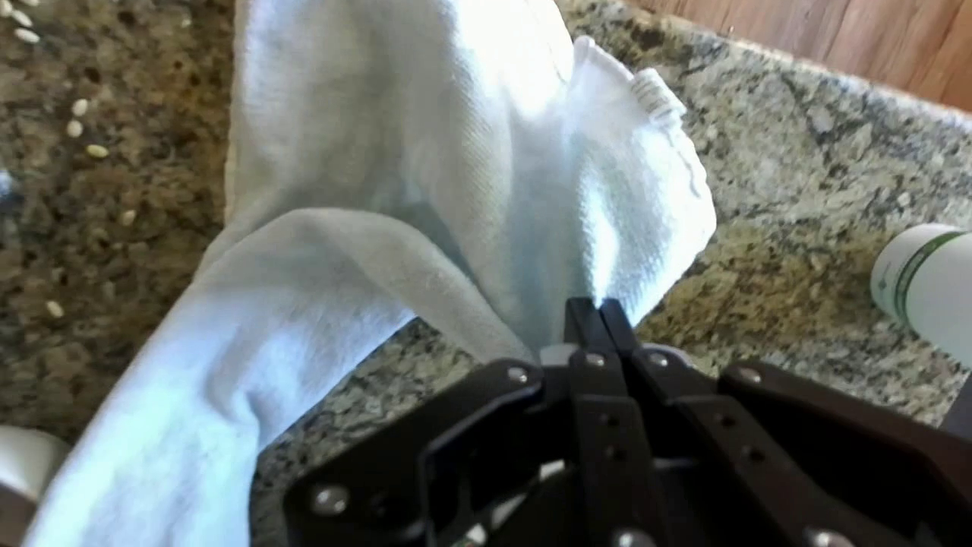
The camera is 30.1cm above the counter.
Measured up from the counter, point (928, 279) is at 3.1cm.
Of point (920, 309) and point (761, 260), point (920, 309) is higher.
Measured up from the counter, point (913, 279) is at 2.4cm.
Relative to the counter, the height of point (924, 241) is 1.6cm.
